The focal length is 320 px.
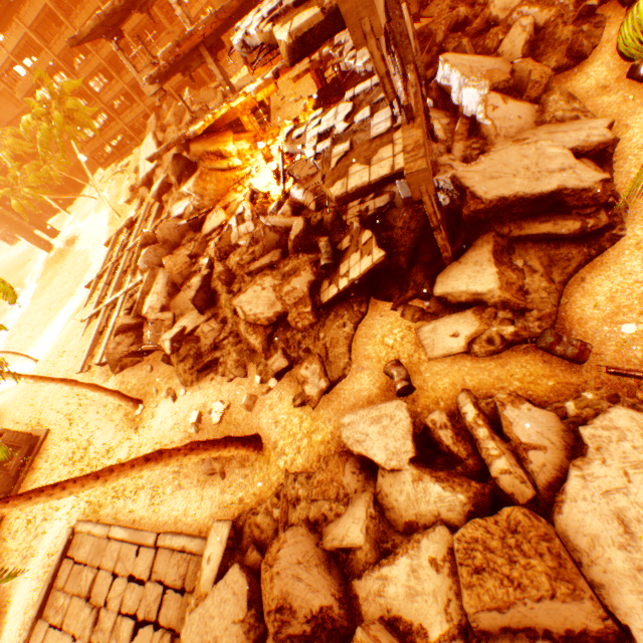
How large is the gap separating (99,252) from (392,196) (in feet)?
141

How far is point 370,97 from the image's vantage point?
30.4 ft

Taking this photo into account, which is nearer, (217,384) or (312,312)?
(312,312)

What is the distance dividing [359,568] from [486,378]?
4.97 m

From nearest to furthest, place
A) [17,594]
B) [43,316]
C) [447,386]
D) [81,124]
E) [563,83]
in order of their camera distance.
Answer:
[447,386] → [563,83] → [17,594] → [81,124] → [43,316]

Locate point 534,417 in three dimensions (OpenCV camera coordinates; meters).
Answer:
(4.46, 2.00, 6.71)

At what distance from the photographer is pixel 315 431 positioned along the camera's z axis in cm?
915

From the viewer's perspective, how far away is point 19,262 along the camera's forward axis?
56.7m

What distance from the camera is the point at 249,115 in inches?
792

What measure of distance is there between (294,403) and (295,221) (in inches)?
252

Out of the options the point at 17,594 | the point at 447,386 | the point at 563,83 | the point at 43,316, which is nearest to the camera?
the point at 447,386

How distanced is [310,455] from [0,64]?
62.4 meters

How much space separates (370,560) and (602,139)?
11609mm

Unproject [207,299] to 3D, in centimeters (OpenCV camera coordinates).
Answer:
(-493, -93, 1390)

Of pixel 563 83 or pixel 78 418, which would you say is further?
pixel 78 418

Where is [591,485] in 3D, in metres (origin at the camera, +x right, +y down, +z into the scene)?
(4.50, 2.74, 5.36)

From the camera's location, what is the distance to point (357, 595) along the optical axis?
235 inches

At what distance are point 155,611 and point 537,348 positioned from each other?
480 inches

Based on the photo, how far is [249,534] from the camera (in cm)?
830

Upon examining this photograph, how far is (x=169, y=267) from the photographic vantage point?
54.9ft

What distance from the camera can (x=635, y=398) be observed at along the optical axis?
260 inches

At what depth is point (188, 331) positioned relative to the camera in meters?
13.4

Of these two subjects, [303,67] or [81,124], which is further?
[81,124]
